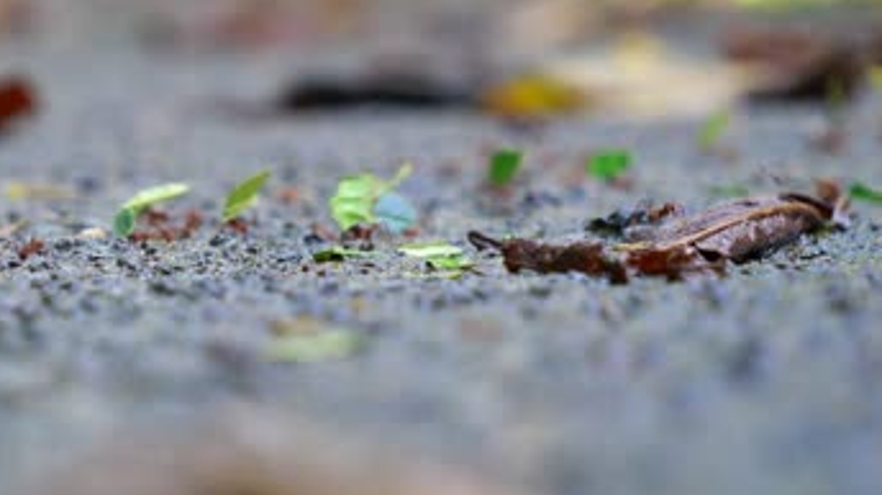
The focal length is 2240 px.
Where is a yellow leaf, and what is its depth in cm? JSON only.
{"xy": [534, 98], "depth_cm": 64.9}
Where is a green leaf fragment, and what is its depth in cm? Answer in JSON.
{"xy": [370, 198], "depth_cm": 39.2}
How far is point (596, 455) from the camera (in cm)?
26.2
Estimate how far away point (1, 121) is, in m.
0.596
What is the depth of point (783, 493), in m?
0.255
